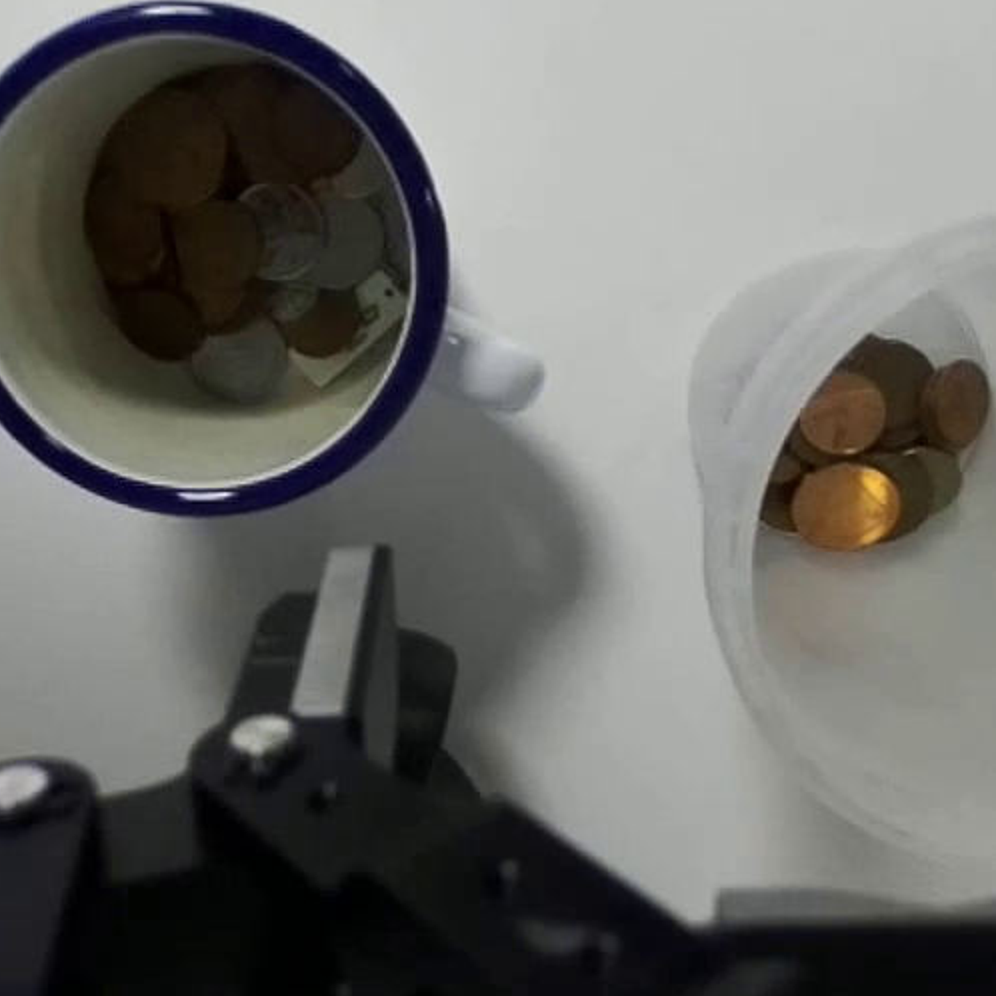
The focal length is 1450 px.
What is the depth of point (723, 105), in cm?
33.4
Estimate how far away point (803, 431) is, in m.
0.33
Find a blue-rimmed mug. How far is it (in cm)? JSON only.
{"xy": [107, 411], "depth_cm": 29.1}
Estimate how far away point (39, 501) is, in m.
0.34
